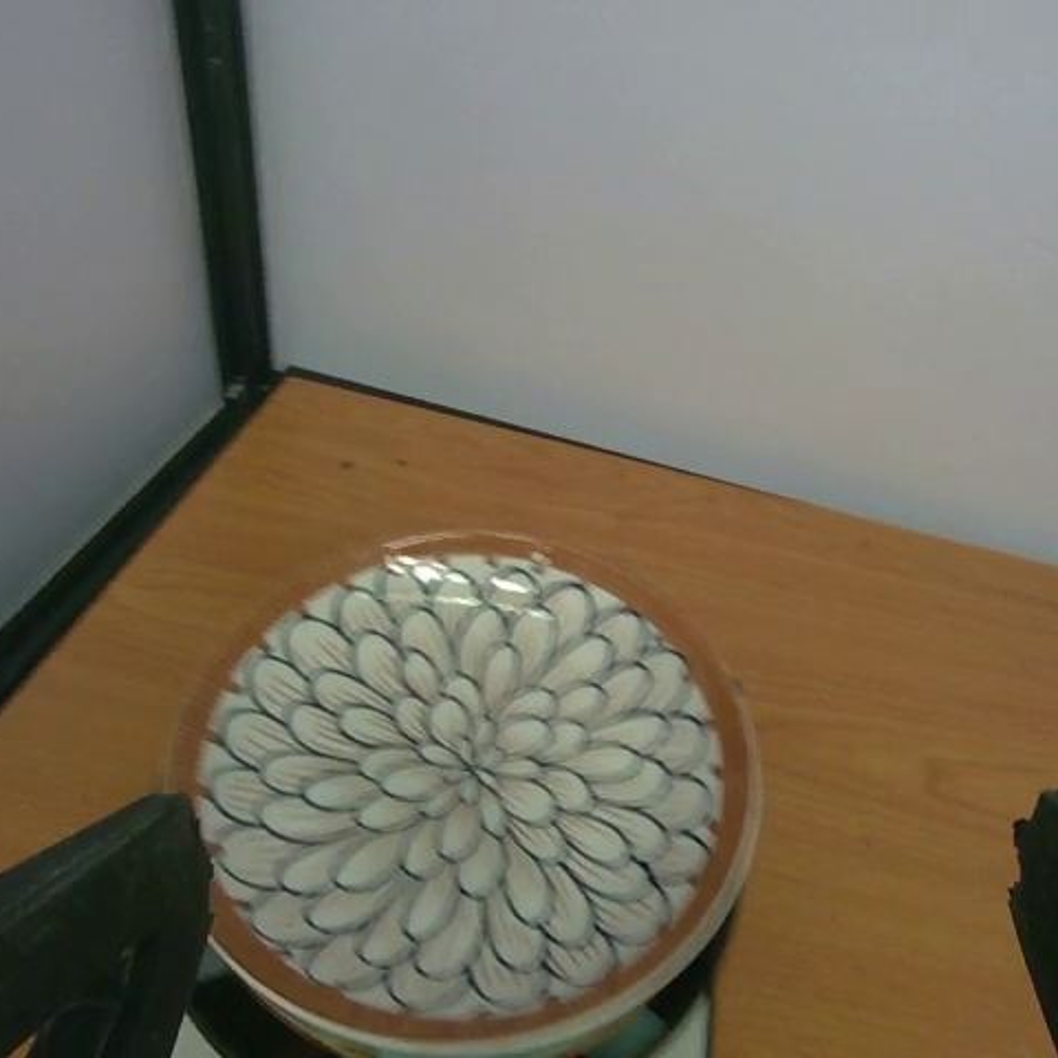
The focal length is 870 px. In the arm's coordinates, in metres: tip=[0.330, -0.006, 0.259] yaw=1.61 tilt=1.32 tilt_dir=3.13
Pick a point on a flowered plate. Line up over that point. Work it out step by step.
Flowered plate: pixel (466, 765)
Going straight down, the gripper lands: below the picture
Gap right in the picture ≈ -0.014 m
Gap up in the picture ≈ 0.144 m
Picture right, in the arm's axes = (cos(yaw), sin(yaw)) = (cos(1.61), sin(1.61)) = (-0.039, 0.999)
Picture up, in the arm's axes = (-sin(yaw), cos(yaw)) = (-0.999, -0.039)
Move = gap right × picture right + gap up × picture up = -0.014 × (-0.039, 0.999) + 0.144 × (-0.999, -0.039) = (-0.143, -0.020) m
Target = tip + move = (0.330, -0.006) + (-0.143, -0.020) = (0.187, -0.026) m
Length of the move = √((-0.143)² + (-0.020)²) = 0.144 m
Lined up to begin with (within 0.02 m)? 0.144 ≥ 0.02, so no
